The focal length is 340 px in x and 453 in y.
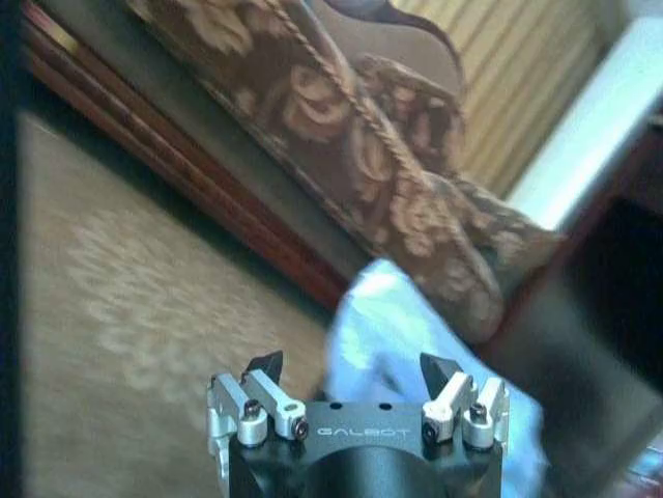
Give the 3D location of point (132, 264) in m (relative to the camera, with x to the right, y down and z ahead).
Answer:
(-0.350, 0.014, 0.574)

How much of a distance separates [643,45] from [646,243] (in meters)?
2.95

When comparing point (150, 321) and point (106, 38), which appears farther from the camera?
point (106, 38)

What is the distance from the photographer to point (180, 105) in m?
0.66

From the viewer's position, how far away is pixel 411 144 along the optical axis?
60.48 inches

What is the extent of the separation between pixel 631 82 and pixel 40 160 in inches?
135.51

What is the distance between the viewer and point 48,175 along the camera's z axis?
0.56 metres

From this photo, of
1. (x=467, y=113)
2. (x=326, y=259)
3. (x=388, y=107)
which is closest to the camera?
(x=326, y=259)

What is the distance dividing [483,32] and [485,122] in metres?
0.52

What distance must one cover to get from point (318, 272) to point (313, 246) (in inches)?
2.17

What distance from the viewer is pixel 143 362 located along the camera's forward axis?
1.544 ft

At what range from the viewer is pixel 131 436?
0.40 m

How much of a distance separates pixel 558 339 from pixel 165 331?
0.73m

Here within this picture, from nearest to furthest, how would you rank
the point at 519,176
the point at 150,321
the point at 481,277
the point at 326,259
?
1. the point at 150,321
2. the point at 326,259
3. the point at 481,277
4. the point at 519,176

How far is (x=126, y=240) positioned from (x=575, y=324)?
85.7 centimetres

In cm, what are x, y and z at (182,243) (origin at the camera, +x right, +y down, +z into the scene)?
(-33.4, -1.6, 73.0)

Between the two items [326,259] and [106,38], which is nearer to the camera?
[106,38]

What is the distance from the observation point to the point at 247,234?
79.1cm

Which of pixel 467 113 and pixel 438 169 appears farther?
pixel 467 113

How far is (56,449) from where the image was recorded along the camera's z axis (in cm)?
33.3

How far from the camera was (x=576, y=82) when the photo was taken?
9.568ft

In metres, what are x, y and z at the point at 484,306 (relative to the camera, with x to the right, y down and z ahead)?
(0.493, 0.133, 1.123)

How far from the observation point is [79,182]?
604 mm
